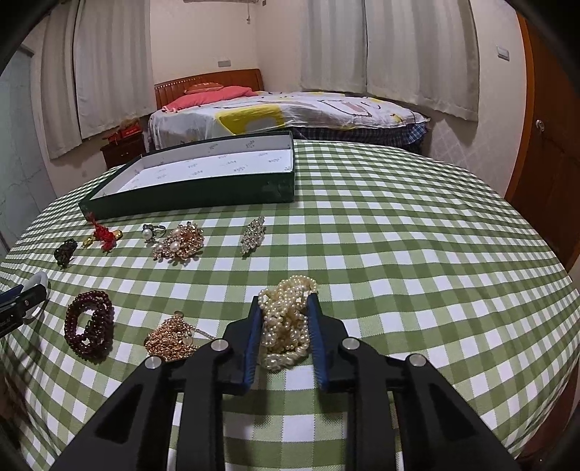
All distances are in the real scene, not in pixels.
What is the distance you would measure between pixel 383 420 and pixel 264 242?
0.157m

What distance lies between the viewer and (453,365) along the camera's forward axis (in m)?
0.088

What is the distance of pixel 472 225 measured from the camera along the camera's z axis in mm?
192

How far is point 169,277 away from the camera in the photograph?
6.15 inches

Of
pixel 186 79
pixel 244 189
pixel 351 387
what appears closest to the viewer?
pixel 351 387

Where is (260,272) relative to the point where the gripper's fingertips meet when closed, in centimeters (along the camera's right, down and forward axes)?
(-1.7, -1.9, 2.9)

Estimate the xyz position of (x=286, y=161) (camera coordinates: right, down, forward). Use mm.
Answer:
(6, -135, 327)

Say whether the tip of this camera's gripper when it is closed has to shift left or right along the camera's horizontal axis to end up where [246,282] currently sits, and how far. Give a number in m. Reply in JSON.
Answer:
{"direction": "left", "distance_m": 0.026}

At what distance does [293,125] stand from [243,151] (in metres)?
0.349

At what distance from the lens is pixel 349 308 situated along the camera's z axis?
0.426 ft

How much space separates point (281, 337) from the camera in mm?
105

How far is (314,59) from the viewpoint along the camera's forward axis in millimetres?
1458

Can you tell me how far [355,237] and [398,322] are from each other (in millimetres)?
85

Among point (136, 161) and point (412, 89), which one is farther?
point (412, 89)

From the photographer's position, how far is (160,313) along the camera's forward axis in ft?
0.428

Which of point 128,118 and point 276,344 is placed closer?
point 276,344

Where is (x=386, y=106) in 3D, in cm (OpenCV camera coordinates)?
(63.9, -87.4, 105.2)

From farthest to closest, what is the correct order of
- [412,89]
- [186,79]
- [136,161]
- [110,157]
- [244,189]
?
[186,79] > [110,157] > [412,89] > [136,161] > [244,189]

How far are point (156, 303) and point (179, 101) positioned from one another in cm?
227.0

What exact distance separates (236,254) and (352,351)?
0.125m

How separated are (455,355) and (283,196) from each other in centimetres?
20.6

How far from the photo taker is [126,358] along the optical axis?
4.01 inches

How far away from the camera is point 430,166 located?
0.344m

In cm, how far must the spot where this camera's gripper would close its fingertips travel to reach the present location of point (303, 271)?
3.6

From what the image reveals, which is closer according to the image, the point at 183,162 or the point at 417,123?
the point at 183,162

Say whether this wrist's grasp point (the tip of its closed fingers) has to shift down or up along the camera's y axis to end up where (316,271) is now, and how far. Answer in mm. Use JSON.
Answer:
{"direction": "up", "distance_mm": 20}

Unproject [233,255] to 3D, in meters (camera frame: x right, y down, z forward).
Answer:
(-0.039, 0.005, 0.173)
